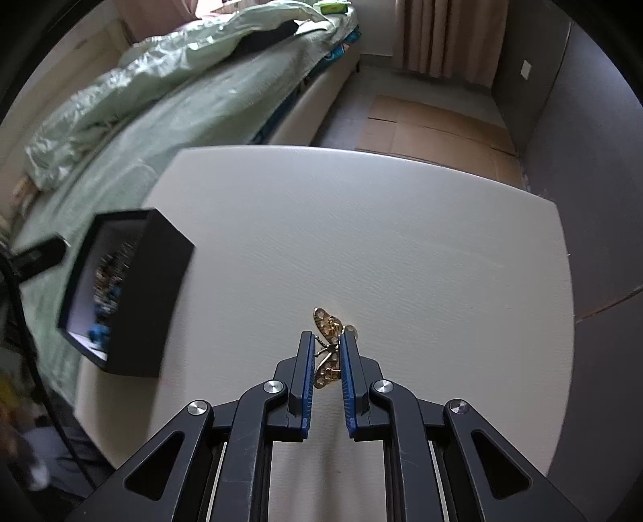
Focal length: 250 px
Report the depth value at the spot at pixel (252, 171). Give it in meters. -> 0.213 meters
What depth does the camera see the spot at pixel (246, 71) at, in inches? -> 14.1 inches
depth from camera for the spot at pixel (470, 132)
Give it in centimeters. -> 79.4 centimeters
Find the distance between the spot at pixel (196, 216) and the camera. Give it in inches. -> 8.0 inches
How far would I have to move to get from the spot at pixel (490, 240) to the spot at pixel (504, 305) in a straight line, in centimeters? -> 5.1 centimeters
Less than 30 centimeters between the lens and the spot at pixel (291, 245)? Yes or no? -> yes
